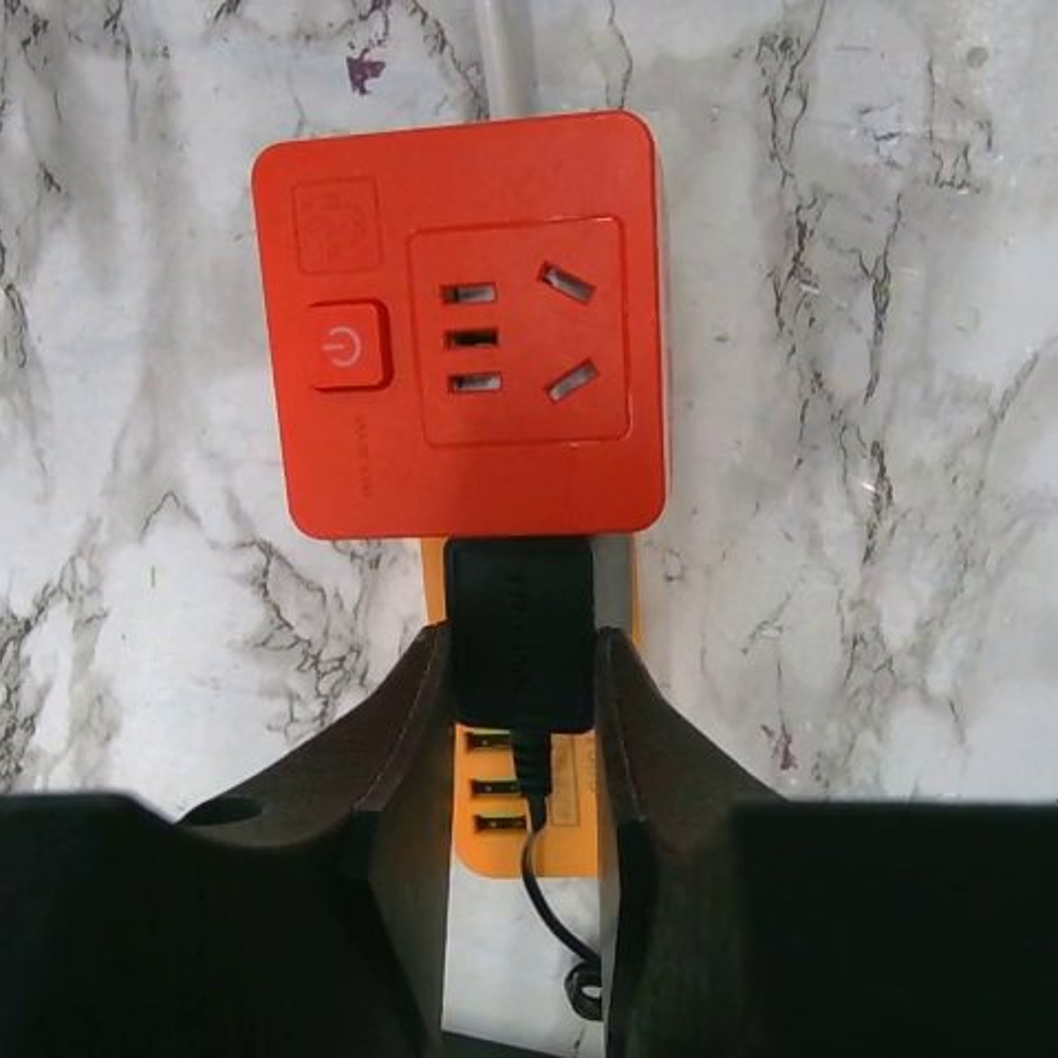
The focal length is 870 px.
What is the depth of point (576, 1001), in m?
0.252
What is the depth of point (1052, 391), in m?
0.206
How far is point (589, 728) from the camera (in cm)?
14.7
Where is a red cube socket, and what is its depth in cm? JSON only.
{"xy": [461, 274], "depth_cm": 12.1}
